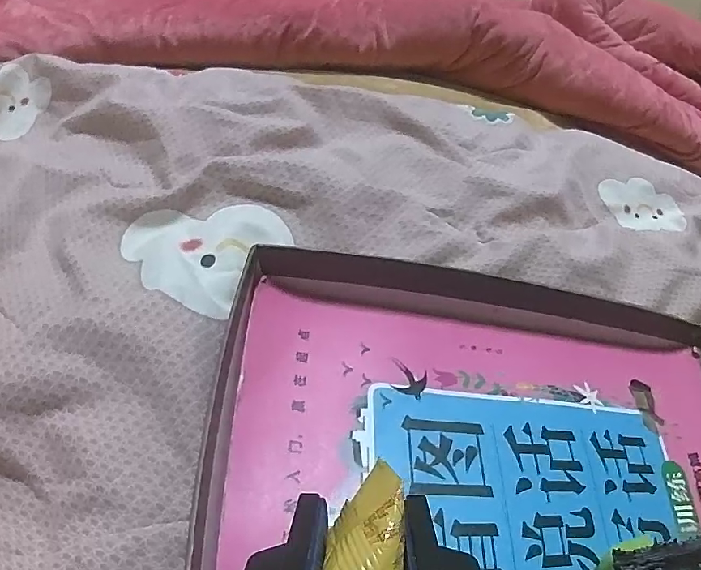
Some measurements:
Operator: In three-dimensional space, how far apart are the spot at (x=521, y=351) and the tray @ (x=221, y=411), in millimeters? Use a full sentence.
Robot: Going straight from the spot at (x=521, y=351) to the tray @ (x=221, y=411) covers 159 millimeters.
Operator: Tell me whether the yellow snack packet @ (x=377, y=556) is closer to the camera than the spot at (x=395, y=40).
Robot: yes
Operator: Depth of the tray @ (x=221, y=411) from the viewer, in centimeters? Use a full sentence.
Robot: The camera sees the tray @ (x=221, y=411) at a depth of 17.6 centimeters.
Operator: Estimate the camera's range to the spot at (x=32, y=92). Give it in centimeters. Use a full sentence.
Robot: The distance between the lens and the spot at (x=32, y=92) is 33.5 centimeters.
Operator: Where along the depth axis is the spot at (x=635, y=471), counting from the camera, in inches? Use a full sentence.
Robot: Looking through the camera, the spot at (x=635, y=471) is about 8.2 inches away.
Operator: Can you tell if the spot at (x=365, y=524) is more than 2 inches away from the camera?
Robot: yes
